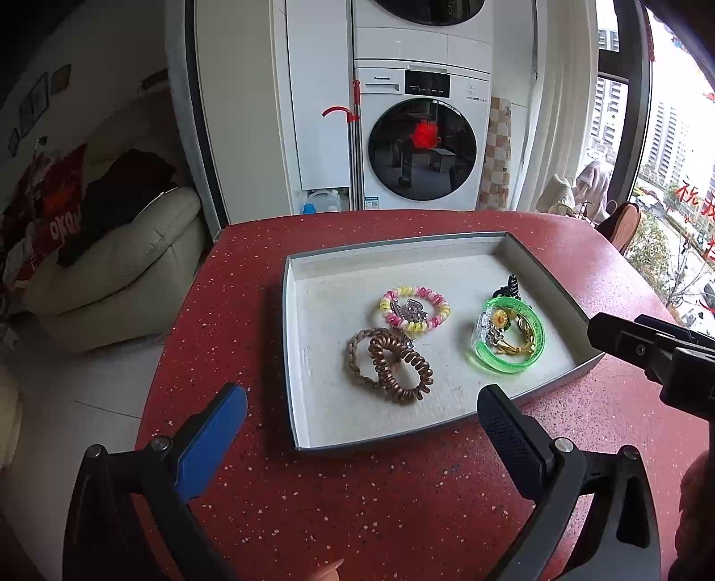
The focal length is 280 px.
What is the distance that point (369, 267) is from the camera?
326 millimetres

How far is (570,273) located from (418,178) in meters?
0.99

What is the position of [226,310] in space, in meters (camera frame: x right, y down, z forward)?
(-0.156, 0.005, 0.295)

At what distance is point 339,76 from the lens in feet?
2.74

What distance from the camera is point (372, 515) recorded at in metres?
0.15

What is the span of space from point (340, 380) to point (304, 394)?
33 millimetres

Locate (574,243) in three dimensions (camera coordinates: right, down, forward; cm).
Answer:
(39.7, -11.5, 38.7)

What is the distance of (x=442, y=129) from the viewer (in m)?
0.99

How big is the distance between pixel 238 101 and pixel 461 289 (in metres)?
0.88

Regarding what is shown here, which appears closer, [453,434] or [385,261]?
[453,434]

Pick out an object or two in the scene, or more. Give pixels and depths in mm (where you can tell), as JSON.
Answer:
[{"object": "braided brown band", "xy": [358, 358]}, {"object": "green bangle", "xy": [510, 342]}, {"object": "cream sofa", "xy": [112, 268]}, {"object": "washing machine", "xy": [425, 143], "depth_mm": 1039}, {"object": "pink-and-yellow spiral hair tie", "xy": [416, 309]}, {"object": "red table", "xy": [402, 492], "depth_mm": 159}]

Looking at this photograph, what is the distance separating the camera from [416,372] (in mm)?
225

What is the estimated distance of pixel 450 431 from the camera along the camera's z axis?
0.18 meters

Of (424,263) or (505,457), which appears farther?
(424,263)

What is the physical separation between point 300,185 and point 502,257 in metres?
1.07

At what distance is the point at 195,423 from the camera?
7.5cm

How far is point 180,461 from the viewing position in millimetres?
57

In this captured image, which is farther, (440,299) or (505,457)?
(440,299)
